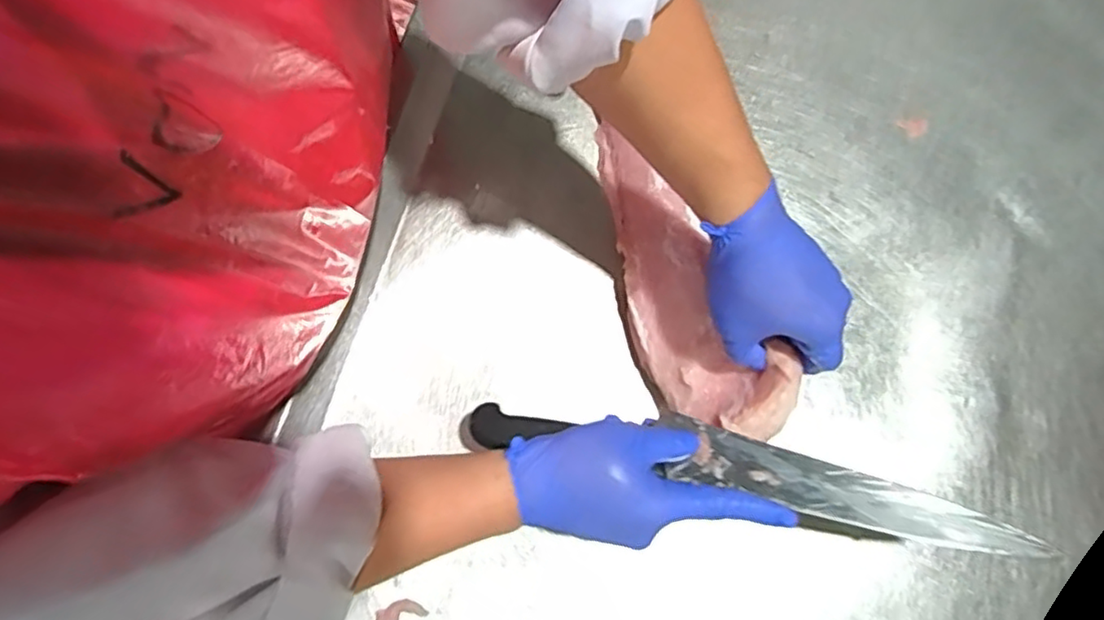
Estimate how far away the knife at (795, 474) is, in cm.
42.5
